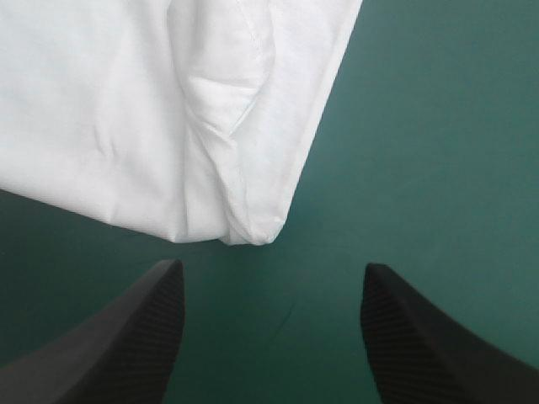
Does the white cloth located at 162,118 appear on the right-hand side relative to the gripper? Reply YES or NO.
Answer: NO
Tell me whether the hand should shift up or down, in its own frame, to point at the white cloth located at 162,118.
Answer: Up
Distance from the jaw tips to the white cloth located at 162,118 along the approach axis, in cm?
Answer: About 14.5 centimetres
